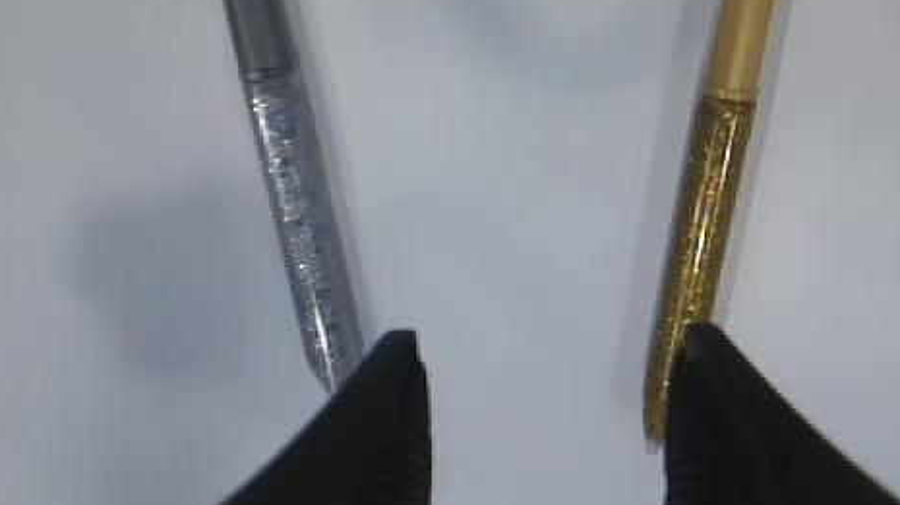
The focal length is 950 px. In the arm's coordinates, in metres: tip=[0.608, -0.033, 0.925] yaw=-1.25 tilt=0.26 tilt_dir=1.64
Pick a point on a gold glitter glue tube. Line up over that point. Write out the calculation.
Gold glitter glue tube: pixel (722, 124)
Spot straight below the gripper: (660, 77)
Error right in the picture ≈ 0.016 m
Error up in the picture ≈ -0.008 m
Picture right, in the arm's axes = (cos(yaw), sin(yaw)) = (cos(-1.25), sin(-1.25)) = (0.315, -0.949)
Picture up, in the arm's axes = (-sin(yaw), cos(yaw)) = (0.949, 0.315)
Move = error right × picture right + error up × picture up = 0.016 × (0.315, -0.949) + (-0.008) × (0.949, 0.315) = (-0.003, -0.018) m
Goal = tip + move = (0.608, -0.033) + (-0.003, -0.018) = (0.605, -0.051) m
Length of the move = √((-0.003)² + (-0.018)²) = 0.018 m
Already lined up (within 0.02 m)? 0.018 < 0.02, so yes
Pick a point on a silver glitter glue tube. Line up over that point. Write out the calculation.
Silver glitter glue tube: pixel (291, 163)
Spot straight below the gripper: (660, 77)
Error right in the picture ≈ -0.098 m
Error up in the picture ≈ -0.029 m
Picture right, in the arm's axes = (cos(yaw), sin(yaw)) = (cos(-1.25), sin(-1.25)) = (0.315, -0.949)
Picture up, in the arm's axes = (-sin(yaw), cos(yaw)) = (0.949, 0.315)
Move = error right × picture right + error up × picture up = -0.098 × (0.315, -0.949) + (-0.029) × (0.949, 0.315) = (-0.058, 0.084) m
Goal = tip + move = (0.608, -0.033) + (-0.058, 0.084) = (0.550, 0.051) m
Length of the move = √((-0.058)² + 0.084²) = 0.102 m
Already lined up (within 0.02 m)? 0.102 ≥ 0.02, so no
